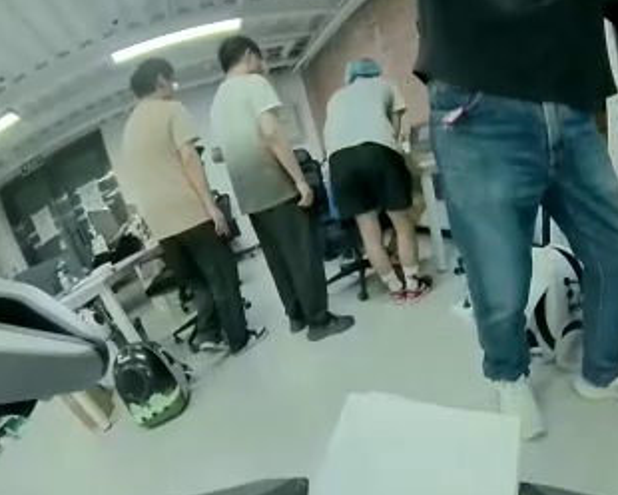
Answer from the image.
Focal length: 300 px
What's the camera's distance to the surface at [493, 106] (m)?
It's about 0.470 metres away.
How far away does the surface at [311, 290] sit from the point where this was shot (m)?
Somewhere near 1.643 metres.
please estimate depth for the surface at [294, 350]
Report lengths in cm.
It's about 166.2 centimetres away.
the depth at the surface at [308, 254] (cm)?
162.1 centimetres, roughly.
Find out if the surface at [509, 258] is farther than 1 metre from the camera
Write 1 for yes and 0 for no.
0
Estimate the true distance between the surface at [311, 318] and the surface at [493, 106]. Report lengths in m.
Estimated: 1.402 metres.
